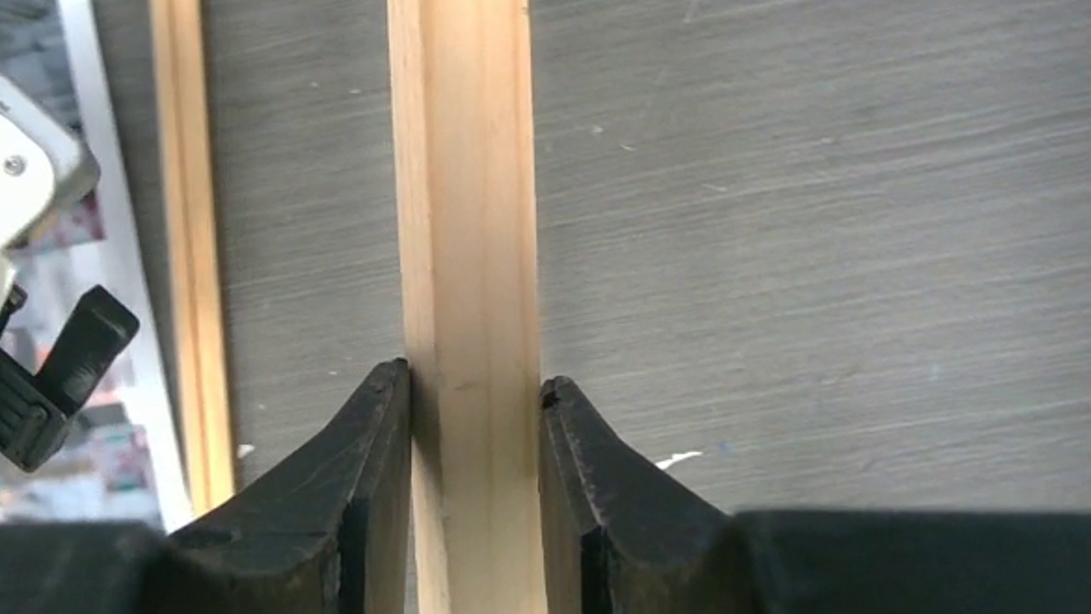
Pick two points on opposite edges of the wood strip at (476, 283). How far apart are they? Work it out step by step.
True span ≈ 2.2 cm
Endpoints: (403, 286), (535, 281)
Span in pixels = √((535 − 403)² + (286 − 281)²) = 132 px
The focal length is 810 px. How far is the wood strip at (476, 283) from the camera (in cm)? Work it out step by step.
Depth = focal length × true span / span in pixels = 810 × 2.2 / 132 = 13.5 cm
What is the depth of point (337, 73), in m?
0.41
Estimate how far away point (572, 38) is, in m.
0.41
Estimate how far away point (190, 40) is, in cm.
41.5
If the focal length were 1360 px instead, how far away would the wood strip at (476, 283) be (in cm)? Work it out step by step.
Depth = focal length × true span / span in pixels = 1360 × 2.2 / 132 = 22.7 cm
